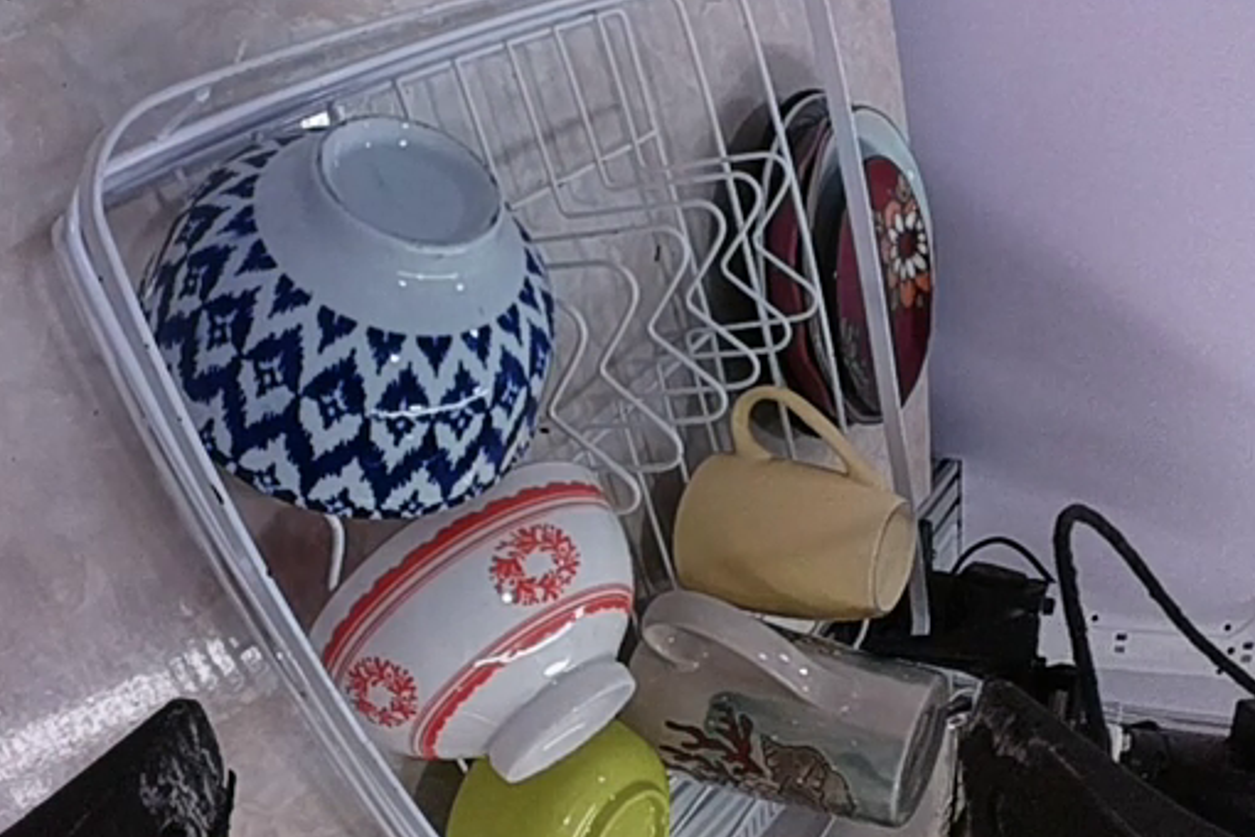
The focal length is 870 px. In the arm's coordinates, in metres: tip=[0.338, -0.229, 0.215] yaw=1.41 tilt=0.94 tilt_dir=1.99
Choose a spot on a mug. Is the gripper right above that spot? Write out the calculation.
Mug: pixel (781, 537)
Spot straight below the gripper: (76, 500)
Offset right in the picture: about 0.280 m
Offset up in the picture: about -0.050 m
Picture right, in the arm's axes = (cos(yaw), sin(yaw)) = (cos(1.41), sin(1.41)) = (0.160, 0.987)
Picture up, in the arm's axes = (-sin(yaw), cos(yaw)) = (-0.987, 0.160)
Move = offset right * picture right + offset up * picture up = 0.280 * (0.160, 0.987) + (-0.050) * (-0.987, 0.160) = (0.094, 0.268) m
New position = tip + move = (0.338, -0.229) + (0.094, 0.268) = (0.432, 0.039) m
Length of the move = sqrt(0.094^2 + 0.268^2) = 0.284 m
Lined up (within 0.02 m)? 0.284 >= 0.02, so no
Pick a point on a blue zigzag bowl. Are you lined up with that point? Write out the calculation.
Blue zigzag bowl: pixel (348, 304)
Spot straight below the gripper: (76, 500)
Offset right in the picture: about 0.031 m
Offset up in the picture: about 0.056 m
Picture right, in the arm's axes = (cos(yaw), sin(yaw)) = (cos(1.41), sin(1.41)) = (0.160, 0.987)
Picture up, in the arm's axes = (-sin(yaw), cos(yaw)) = (-0.987, 0.160)
Move = offset right * picture right + offset up * picture up = 0.031 * (0.160, 0.987) + 0.056 * (-0.987, 0.160) = (-0.050, 0.040) m
New position = tip + move = (0.338, -0.229) + (-0.050, 0.040) = (0.288, -0.189) m
Length of the move = sqrt((-0.050)^2 + 0.040^2) = 0.064 m
Lined up (within 0.02 m)? 0.064 >= 0.02, so no
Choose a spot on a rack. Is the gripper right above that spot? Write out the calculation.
Rack: pixel (601, 84)
Spot straight below the gripper: (76, 500)
Offset right in the picture: about 0.246 m
Offset up in the picture: about 0.166 m
Picture right, in the arm's axes = (cos(yaw), sin(yaw)) = (cos(1.41), sin(1.41)) = (0.160, 0.987)
Picture up, in the arm's axes = (-sin(yaw), cos(yaw)) = (-0.987, 0.160)
Move = offset right * picture right + offset up * picture up = 0.246 * (0.160, 0.987) + 0.166 * (-0.987, 0.160) = (-0.124, 0.269) m
New position = tip + move = (0.338, -0.229) + (-0.124, 0.269) = (0.214, 0.040) m
Length of the move = sqrt((-0.124)^2 + 0.269^2) = 0.296 m
Lined up (within 0.02 m)? 0.296 >= 0.02, so no
